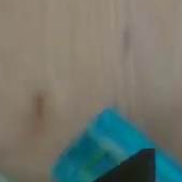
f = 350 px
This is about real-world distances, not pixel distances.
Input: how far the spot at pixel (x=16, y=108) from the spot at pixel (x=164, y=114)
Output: About 6.1 centimeters.
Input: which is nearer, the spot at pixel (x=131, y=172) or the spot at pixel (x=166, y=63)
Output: The spot at pixel (x=131, y=172).
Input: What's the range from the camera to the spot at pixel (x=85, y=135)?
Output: About 14.1 centimeters.
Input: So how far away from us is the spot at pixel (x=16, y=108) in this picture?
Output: About 15.6 centimeters.
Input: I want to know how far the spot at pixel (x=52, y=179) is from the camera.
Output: About 15.1 centimeters.
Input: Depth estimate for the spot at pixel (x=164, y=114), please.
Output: About 14.4 centimeters.
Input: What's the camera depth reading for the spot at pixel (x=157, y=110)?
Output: About 14.5 centimeters.
